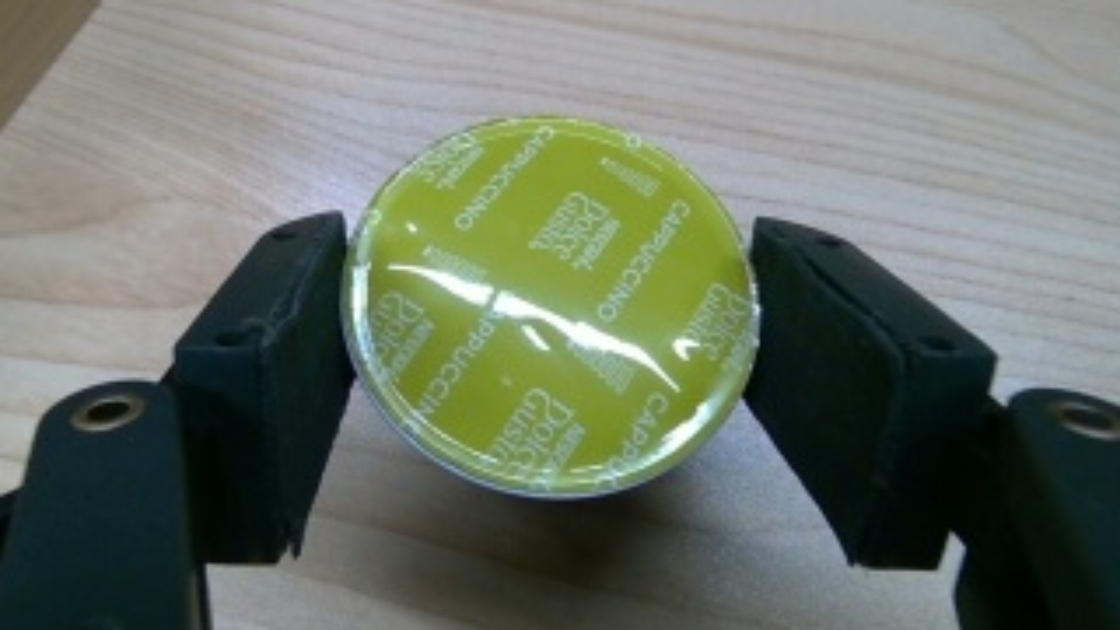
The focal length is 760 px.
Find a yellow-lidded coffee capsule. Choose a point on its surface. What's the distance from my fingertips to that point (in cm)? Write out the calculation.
Where the fingertips would meet: at (544, 306), depth ≈ 11.2 cm
Yellow-lidded coffee capsule: at (551, 309), depth ≈ 8.4 cm
Ahead = object depth − fingertip depth = 8.4 − 11.2 = -2.8 cm
Right of the fingertips ≈ -0.2 cm
Down from the fingertips ≈ -0.2 cm
Distance = √(ahead² + right² + down²) = √((-2.8)² + (-0.2)² + (-0.2)²) = 2.8 cm
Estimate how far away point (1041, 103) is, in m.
0.15
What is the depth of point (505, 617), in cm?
11.5
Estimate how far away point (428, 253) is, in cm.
8.8
